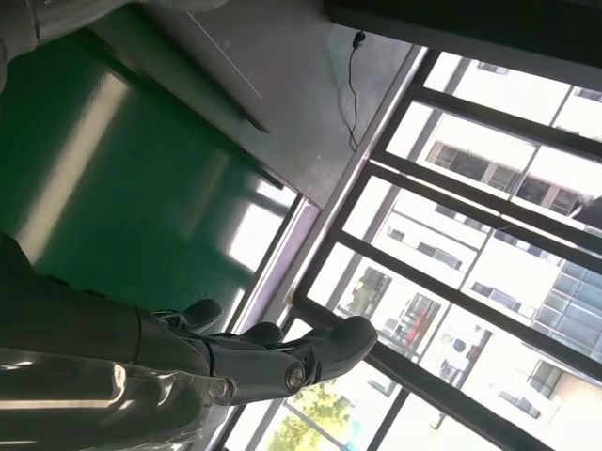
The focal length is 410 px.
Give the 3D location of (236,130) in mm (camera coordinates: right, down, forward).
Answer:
(-74, -109, 462)

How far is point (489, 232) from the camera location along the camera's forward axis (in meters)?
2.176

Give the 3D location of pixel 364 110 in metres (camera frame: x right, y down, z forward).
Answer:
(0.110, -0.202, 0.724)

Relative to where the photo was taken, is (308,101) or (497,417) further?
(497,417)

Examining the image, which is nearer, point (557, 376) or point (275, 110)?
point (275, 110)

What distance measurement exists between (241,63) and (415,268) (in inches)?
81.51

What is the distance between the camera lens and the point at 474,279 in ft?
7.133

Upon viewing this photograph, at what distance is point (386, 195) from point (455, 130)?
520mm

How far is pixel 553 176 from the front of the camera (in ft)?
6.957

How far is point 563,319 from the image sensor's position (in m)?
2.006

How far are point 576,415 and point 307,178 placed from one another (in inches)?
79.41

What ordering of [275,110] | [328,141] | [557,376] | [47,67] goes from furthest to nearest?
[557,376] → [328,141] → [275,110] → [47,67]

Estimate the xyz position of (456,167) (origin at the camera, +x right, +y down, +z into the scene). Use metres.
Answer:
(0.850, -0.317, 2.299)

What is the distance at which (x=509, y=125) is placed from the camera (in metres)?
2.192

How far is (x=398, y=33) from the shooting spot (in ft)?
1.311

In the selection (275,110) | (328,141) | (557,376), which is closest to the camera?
(275,110)

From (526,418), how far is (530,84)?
1.700 metres

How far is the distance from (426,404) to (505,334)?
0.544 m

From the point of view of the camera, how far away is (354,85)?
64.5 centimetres

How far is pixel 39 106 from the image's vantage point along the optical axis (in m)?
0.280

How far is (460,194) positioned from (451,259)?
0.351 m

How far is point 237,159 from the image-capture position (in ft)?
1.728

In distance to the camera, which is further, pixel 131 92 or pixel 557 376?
pixel 557 376
